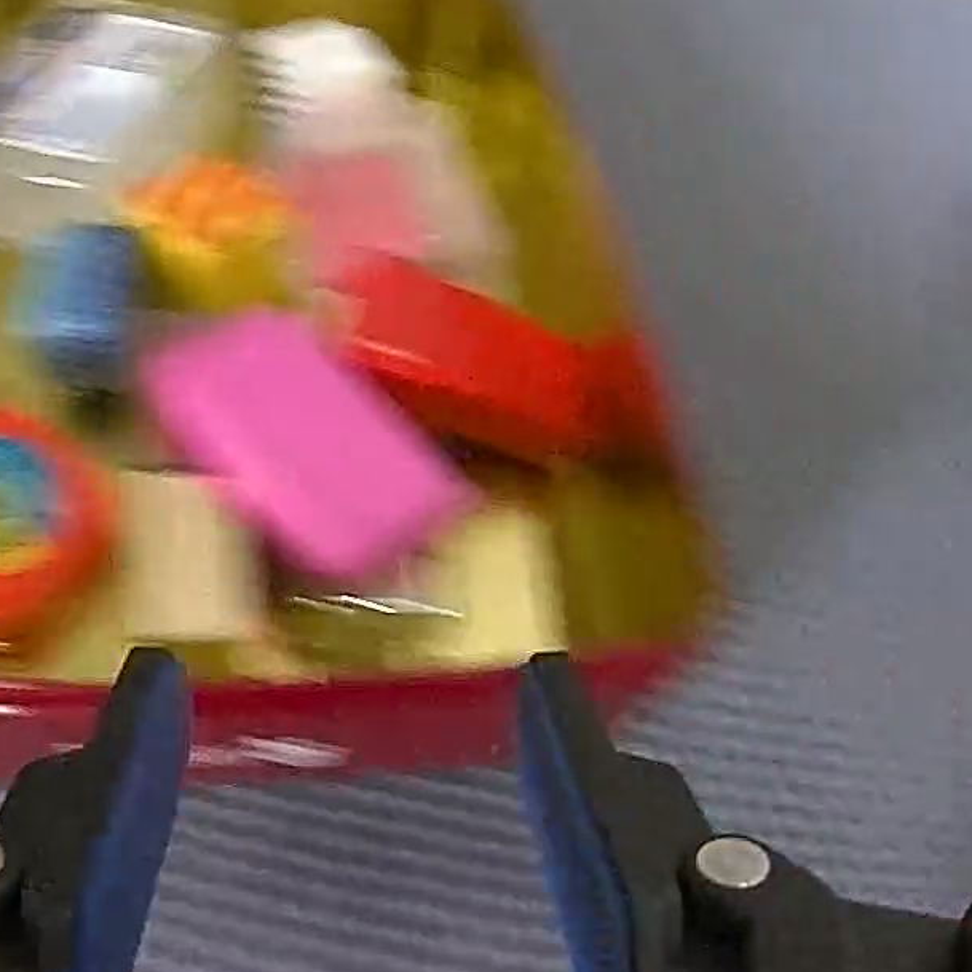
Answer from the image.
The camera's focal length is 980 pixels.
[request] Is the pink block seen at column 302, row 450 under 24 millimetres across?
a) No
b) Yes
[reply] a) No
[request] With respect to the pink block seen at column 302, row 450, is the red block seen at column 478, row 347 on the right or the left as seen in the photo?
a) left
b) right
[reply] b) right
